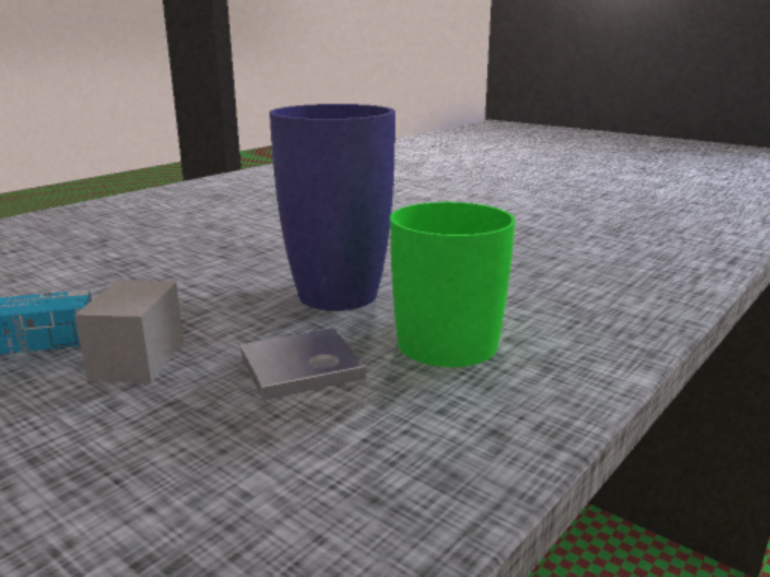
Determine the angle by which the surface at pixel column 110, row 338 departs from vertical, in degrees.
0°
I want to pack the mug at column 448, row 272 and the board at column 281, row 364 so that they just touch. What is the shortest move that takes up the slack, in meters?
0.034 meters
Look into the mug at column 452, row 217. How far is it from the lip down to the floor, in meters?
0.087 meters
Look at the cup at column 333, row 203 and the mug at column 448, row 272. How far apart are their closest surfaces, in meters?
0.034 meters
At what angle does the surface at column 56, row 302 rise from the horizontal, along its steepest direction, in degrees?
1°
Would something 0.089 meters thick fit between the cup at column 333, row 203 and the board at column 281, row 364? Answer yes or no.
No
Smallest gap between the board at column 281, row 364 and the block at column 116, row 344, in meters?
0.046 meters
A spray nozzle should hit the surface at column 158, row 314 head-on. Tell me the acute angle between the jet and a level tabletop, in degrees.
0°
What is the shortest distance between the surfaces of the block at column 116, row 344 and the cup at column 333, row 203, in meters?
0.090 meters
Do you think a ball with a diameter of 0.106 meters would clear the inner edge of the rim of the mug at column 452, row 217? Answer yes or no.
No
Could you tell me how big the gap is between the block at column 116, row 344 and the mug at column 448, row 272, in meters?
0.144 meters
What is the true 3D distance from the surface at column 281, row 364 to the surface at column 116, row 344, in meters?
0.099 meters
